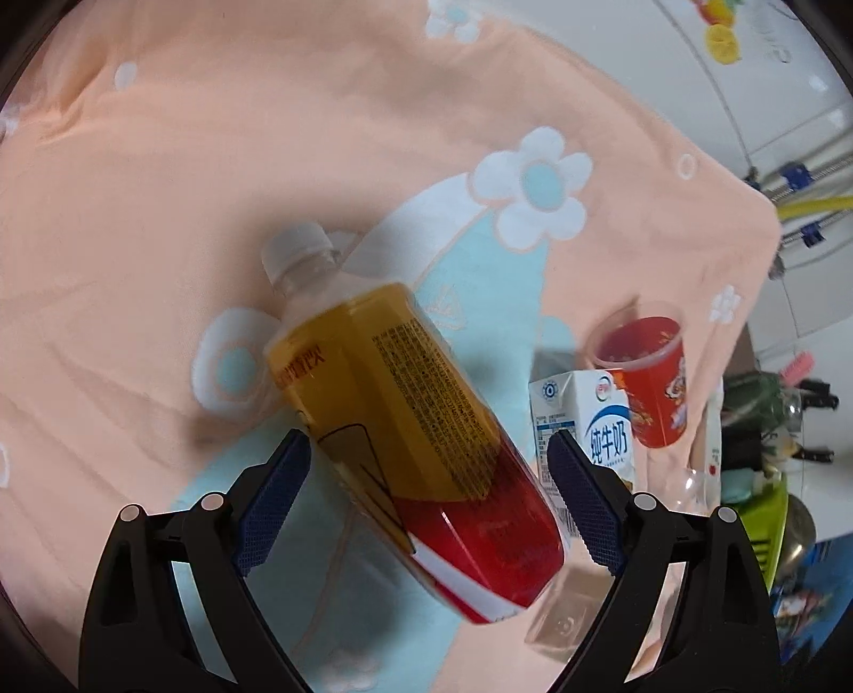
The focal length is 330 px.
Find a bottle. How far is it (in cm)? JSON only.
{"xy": [425, 458], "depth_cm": 9.5}
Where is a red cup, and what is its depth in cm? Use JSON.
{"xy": [641, 343], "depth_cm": 22.1}
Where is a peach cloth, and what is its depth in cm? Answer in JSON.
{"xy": [315, 82], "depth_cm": 14.1}
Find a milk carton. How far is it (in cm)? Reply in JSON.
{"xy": [585, 403], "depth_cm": 17.8}
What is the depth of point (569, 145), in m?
0.187
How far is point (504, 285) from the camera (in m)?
0.220
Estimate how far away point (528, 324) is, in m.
0.223
